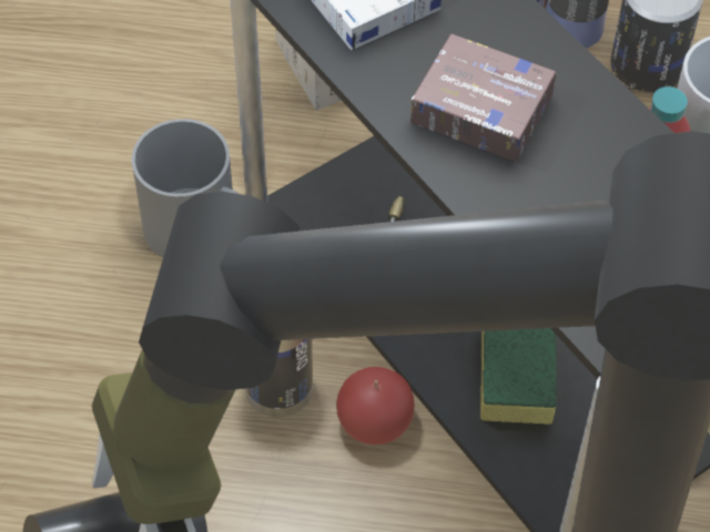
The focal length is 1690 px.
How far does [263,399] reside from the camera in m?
1.439

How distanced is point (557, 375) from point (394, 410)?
161mm

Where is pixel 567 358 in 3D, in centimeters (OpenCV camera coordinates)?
(18.6, 8.1, 148.3)

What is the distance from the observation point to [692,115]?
1.558m

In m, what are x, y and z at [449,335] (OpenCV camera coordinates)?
(0.084, 0.061, 1.495)

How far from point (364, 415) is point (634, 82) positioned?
1.559 ft

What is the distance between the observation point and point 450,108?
122.7 cm

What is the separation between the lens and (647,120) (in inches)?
49.57

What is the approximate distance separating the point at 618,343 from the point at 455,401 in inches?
27.12

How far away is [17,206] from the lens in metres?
1.583

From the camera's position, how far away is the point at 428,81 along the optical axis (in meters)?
1.241

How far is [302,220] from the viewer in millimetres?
1564

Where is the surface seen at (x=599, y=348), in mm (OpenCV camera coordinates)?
(166, 56, 1148)

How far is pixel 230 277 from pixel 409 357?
565 mm

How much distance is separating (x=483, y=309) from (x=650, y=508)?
180 mm

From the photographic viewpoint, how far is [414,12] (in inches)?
51.29

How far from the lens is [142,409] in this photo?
102.6 cm
